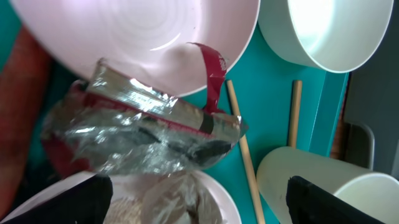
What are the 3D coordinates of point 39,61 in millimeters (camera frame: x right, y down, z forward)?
(-86, -27, 107)

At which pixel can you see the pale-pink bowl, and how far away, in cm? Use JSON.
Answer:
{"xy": [144, 37], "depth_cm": 13.5}

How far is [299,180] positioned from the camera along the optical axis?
3.40 inches

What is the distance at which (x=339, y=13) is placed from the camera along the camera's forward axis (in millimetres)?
189

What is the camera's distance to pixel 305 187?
80 millimetres

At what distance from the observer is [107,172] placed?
0.09m

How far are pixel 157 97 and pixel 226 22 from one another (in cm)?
8.0

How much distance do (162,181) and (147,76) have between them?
0.08 metres

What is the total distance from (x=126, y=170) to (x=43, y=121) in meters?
0.08

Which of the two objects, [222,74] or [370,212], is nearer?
[222,74]

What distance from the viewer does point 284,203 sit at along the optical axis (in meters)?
0.15

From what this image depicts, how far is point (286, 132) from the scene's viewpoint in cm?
20.6

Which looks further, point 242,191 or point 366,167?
point 366,167

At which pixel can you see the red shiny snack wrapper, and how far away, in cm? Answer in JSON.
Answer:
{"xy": [144, 131], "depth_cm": 8.8}

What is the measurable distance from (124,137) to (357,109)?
0.26 m

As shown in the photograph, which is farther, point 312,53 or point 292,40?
point 312,53

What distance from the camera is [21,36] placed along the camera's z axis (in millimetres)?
104

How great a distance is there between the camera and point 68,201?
0.215 feet

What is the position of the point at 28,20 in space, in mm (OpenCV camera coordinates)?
(-68, -37, 79)
